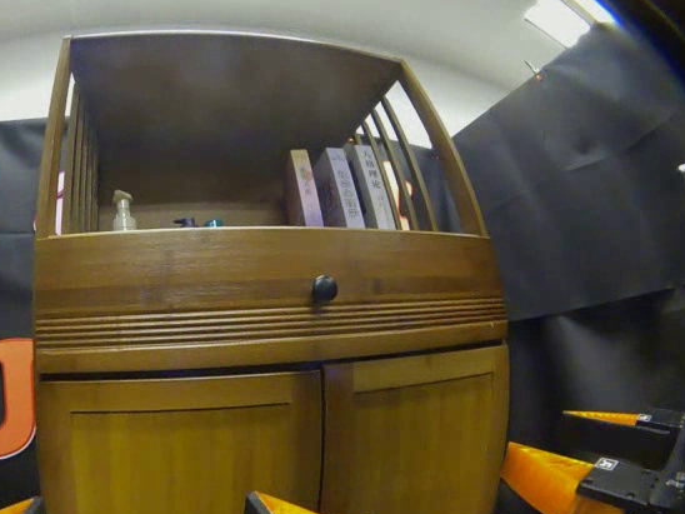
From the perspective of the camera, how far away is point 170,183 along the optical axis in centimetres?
75.8

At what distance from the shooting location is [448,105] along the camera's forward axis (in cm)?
194.9

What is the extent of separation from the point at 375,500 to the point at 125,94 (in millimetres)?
774

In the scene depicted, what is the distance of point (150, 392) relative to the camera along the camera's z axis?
0.29 meters

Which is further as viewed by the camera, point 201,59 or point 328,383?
point 201,59

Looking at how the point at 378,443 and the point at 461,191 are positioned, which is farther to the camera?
the point at 461,191

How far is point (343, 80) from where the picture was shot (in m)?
0.71

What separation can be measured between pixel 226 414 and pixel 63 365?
6.13 inches

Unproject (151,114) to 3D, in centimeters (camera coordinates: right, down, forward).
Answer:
(-31.8, -31.6, 64.7)

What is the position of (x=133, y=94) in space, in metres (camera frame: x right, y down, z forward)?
(-0.322, -0.342, 0.586)

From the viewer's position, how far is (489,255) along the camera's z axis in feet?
1.73

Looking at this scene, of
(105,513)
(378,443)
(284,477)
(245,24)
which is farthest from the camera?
(245,24)

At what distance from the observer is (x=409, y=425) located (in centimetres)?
40.3

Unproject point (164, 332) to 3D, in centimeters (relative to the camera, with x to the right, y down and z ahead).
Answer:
(-15.2, 7.3, 31.2)

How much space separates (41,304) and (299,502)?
0.34m

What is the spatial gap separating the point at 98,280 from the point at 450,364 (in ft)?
1.28

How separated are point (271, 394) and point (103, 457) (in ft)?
0.55

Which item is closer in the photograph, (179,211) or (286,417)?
(286,417)

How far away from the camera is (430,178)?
125.4cm

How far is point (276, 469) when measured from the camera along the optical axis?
0.33m

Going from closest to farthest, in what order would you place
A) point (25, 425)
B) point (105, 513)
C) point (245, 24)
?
1. point (105, 513)
2. point (25, 425)
3. point (245, 24)

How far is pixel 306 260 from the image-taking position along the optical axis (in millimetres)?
401

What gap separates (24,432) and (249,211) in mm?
694
